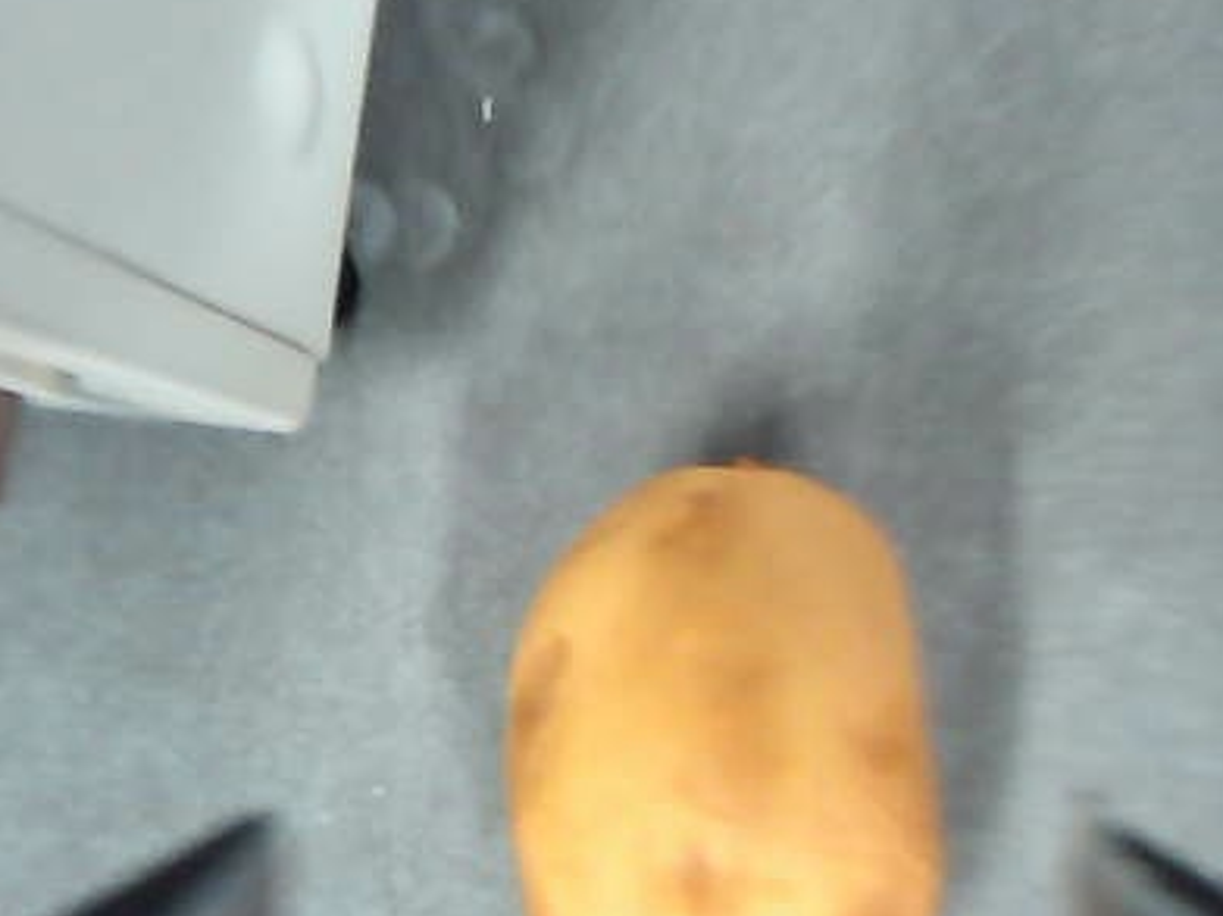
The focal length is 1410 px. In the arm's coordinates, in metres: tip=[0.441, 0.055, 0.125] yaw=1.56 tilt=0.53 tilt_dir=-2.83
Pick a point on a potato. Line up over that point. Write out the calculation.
Potato: at (717, 733)
Spot straight below the gripper: (766, 822)
Offset right in the picture ≈ -0.006 m
Offset up in the picture ≈ 0.012 m
Picture right, in the arm's axes = (cos(yaw), sin(yaw)) = (cos(1.56), sin(1.56)) = (0.011, 1.000)
Picture up, in the arm's axes = (-sin(yaw), cos(yaw)) = (-1.000, 0.011)
Move = offset right × picture right + offset up × picture up = -0.006 × (0.011, 1.000) + 0.012 × (-1.000, 0.011) = (-0.012, -0.006) m
New position = tip + move = (0.441, 0.055) + (-0.012, -0.006) = (0.429, 0.049) m
Distance to move = √((-0.012)² + (-0.006)²) = 0.013 m
Lined up to begin with (within 0.02 m)? 0.013 < 0.02, so yes
